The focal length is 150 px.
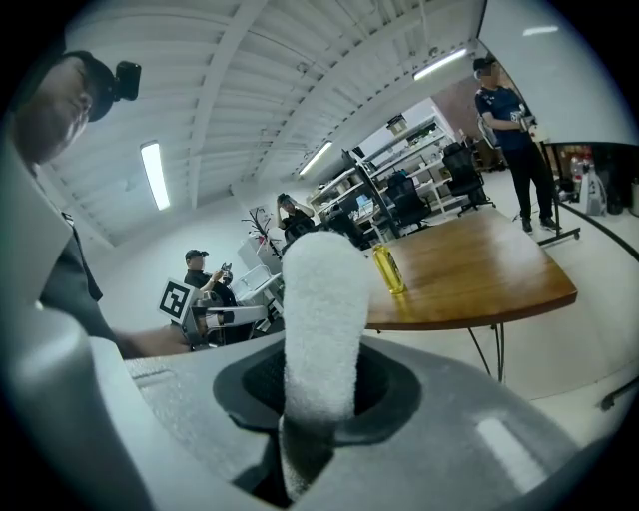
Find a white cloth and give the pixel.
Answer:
(322, 309)

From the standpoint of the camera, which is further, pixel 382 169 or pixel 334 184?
pixel 334 184

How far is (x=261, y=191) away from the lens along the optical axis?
11.071 feet

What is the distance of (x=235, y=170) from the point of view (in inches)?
103.59

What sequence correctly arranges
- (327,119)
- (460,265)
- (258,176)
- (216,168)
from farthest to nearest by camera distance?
(258,176), (327,119), (216,168), (460,265)

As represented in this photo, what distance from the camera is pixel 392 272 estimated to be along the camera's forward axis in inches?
15.92

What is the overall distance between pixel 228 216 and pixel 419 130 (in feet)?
14.623

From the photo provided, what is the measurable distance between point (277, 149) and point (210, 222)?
6.403 ft

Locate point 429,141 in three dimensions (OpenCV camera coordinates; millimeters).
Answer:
(2113, -2219, 2123)

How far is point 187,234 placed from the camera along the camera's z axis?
2.277m

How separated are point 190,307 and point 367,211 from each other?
3.049 m

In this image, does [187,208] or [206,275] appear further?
[187,208]

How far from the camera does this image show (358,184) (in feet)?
11.564

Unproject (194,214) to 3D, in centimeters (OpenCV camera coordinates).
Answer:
(-252.1, -82.6, 243.4)

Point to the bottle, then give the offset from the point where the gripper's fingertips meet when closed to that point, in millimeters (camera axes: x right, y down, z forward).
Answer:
[388,266], offset (199, -20, 297)

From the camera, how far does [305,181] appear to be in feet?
14.567

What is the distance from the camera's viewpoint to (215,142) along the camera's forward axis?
166.1 cm

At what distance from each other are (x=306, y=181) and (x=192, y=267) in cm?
409.7

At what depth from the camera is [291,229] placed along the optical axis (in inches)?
53.29
